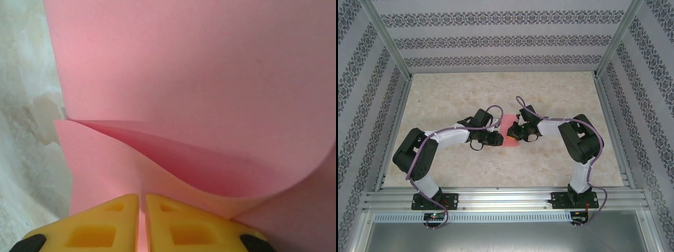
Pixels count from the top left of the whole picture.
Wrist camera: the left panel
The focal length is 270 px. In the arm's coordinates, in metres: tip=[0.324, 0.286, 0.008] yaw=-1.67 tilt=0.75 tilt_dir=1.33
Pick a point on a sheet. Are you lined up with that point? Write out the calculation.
Sheet: pixel (197, 61)
Spot straight below the gripper: (145, 206)
Error right in the picture ≈ 0.019 m
Error up in the picture ≈ 0.053 m
Picture right, in the arm's axes = (cos(yaw), sin(yaw)) = (cos(-1.67), sin(-1.67)) = (-0.099, -0.995)
Picture up, in the arm's axes = (-sin(yaw), cos(yaw)) = (0.995, -0.099)
Move = error right · picture right + error up · picture up = 0.019 · (-0.099, -0.995) + 0.053 · (0.995, -0.099) = (0.051, -0.024) m
Goal = tip + move = (0.324, 0.286) + (0.051, -0.024) = (0.375, 0.262) m
Distance to move = √(0.051² + (-0.024)²) = 0.056 m
Lined up (within 0.02 m)? 0.056 ≥ 0.02, so no
